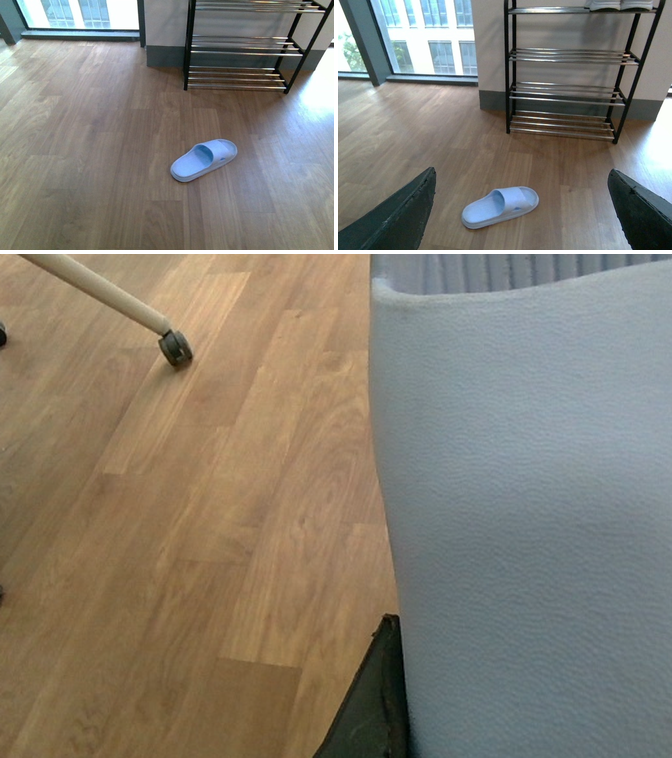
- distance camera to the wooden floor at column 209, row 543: 0.692 m.
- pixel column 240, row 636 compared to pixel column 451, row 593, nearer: Pixel column 451, row 593.
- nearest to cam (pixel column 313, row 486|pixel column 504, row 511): Pixel column 504, row 511.
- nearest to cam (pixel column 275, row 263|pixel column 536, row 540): Pixel column 536, row 540.
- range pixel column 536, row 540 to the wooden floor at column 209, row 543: 0.659 m.
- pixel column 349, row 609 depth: 0.588 m.
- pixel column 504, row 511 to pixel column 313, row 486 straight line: 0.642 m.
